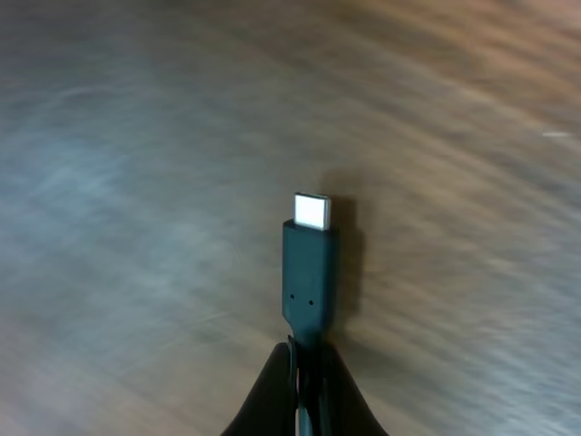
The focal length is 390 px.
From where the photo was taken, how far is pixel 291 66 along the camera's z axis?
7.7 centimetres

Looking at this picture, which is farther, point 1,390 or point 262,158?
point 1,390

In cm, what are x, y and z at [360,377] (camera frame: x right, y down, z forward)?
(1.7, 4.0, 9.7)

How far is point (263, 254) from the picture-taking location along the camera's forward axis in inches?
3.64

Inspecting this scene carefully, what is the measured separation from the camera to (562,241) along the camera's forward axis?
2.94 inches

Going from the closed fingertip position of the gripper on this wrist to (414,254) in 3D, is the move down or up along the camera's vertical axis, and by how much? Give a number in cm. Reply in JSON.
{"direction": "up", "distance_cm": 2.7}

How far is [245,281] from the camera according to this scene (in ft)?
0.316

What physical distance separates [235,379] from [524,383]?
71 millimetres

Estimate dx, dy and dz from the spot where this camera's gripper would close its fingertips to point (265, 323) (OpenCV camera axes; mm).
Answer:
(-10, -8, 4)

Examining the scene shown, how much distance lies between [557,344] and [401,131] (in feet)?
0.187

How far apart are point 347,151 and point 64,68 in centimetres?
6.7

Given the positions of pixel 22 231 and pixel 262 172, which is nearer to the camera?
pixel 262 172

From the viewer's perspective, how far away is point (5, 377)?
0.437ft

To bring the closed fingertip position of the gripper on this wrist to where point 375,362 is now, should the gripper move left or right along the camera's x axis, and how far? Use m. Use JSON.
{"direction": "right", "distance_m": 0.017}

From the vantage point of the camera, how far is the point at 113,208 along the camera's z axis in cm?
9.9

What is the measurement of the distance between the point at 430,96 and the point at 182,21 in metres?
0.052

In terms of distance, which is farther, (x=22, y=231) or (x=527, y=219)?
(x=22, y=231)

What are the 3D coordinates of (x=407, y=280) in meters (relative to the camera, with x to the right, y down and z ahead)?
(0.026, 0.014, 0.085)

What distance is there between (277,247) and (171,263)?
0.029 metres

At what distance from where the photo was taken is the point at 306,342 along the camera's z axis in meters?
0.087

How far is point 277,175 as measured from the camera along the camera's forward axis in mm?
85

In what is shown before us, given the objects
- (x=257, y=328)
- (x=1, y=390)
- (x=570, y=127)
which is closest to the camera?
(x=570, y=127)

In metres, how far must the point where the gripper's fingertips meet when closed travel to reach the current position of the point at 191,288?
0.034

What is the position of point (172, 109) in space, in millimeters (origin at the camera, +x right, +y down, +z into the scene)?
(-26, -24, 87)

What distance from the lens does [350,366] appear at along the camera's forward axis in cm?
9.7

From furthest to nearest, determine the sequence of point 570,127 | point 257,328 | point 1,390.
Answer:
point 1,390
point 257,328
point 570,127
